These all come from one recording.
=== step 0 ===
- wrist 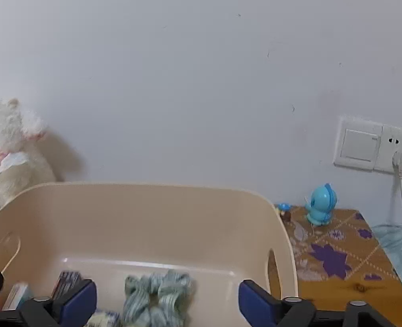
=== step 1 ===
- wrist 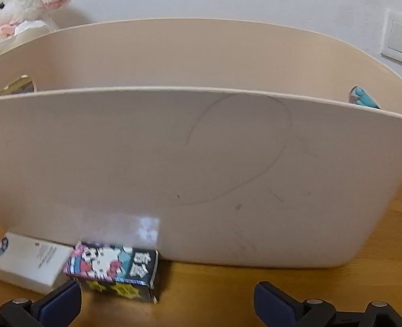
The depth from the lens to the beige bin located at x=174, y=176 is 12.4 cm.
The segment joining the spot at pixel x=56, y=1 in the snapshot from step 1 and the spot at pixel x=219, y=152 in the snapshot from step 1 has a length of 37.5 cm.
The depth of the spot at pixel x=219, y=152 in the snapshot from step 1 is 11.4 cm.
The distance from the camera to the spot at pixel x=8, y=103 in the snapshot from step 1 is 10.4 cm.
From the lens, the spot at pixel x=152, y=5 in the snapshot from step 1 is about 41.6 cm away.
